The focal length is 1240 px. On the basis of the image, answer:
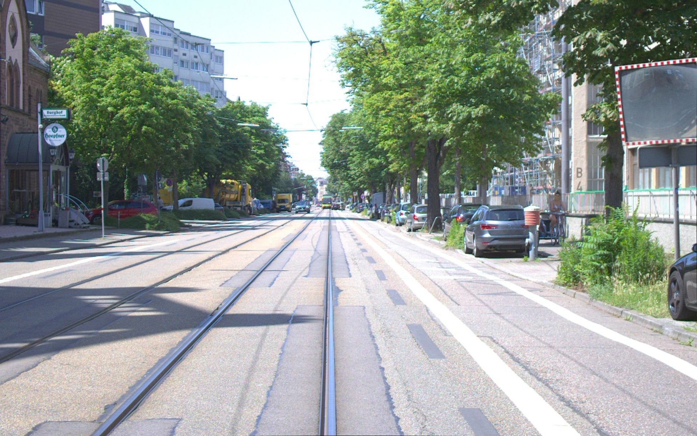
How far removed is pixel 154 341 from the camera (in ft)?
43.2

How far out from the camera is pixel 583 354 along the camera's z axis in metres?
12.5

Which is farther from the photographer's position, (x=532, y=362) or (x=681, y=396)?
(x=532, y=362)

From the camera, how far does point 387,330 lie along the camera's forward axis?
573 inches

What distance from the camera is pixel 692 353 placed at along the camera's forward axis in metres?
12.9

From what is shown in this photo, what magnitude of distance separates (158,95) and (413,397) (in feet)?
189

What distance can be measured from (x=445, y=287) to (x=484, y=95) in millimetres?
18885

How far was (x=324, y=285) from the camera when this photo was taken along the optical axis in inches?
834

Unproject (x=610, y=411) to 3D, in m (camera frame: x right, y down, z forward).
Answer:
(1.95, 1.45, 9.16)

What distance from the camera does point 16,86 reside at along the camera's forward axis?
5627 cm

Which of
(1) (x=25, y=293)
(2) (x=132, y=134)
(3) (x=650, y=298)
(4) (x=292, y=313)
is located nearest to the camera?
(4) (x=292, y=313)

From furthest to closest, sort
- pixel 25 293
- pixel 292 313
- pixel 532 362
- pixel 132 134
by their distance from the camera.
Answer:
1. pixel 132 134
2. pixel 25 293
3. pixel 292 313
4. pixel 532 362

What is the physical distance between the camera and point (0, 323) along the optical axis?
15.0 m

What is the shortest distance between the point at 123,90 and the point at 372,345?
5537 centimetres

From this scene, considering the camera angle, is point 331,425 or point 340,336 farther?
point 340,336

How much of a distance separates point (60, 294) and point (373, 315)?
5.57 m

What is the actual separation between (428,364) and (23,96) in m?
49.6

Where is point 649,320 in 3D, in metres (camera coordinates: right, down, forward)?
(3.86, 1.35, 15.83)

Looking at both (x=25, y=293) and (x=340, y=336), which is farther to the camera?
(x=25, y=293)

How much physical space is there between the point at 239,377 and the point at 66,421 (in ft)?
7.26

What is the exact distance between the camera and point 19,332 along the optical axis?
45.6ft

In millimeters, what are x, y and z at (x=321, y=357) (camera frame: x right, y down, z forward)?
(-235, 1368, 11899)

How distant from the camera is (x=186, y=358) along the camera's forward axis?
472 inches
